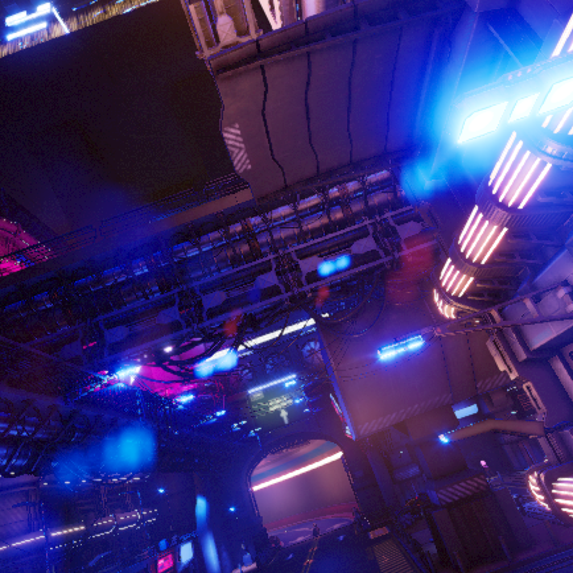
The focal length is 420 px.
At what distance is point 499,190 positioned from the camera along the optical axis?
6.35 metres

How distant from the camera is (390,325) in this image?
73.0ft

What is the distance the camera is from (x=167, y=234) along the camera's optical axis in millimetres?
20241

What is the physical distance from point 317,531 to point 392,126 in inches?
2122

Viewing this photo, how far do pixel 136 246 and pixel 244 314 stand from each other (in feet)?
20.2

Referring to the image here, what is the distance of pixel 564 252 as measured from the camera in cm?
667

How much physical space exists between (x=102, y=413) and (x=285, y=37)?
62.1ft

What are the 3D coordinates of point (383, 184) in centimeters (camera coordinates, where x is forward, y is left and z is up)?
(2094, -473, 495)

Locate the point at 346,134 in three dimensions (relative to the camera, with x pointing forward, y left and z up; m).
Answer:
(9.63, -1.34, 3.38)

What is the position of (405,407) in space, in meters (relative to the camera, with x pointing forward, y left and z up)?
(23.18, -6.62, -6.74)

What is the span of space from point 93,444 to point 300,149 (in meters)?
19.1

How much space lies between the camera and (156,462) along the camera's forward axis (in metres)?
29.6

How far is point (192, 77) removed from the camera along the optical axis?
6883cm

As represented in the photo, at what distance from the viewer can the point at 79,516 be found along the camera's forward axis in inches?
1386

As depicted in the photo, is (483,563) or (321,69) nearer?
(321,69)

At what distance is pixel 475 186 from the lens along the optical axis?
9.65 metres

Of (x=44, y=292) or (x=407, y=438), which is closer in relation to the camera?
(x=44, y=292)

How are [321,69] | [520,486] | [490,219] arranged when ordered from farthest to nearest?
[520,486] → [321,69] → [490,219]

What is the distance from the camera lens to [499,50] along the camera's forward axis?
7.49 m

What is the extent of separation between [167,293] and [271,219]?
625 cm

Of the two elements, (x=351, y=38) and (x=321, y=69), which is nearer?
(x=351, y=38)

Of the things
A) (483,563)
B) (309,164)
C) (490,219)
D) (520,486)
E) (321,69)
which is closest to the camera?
(490,219)

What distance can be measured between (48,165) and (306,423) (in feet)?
190
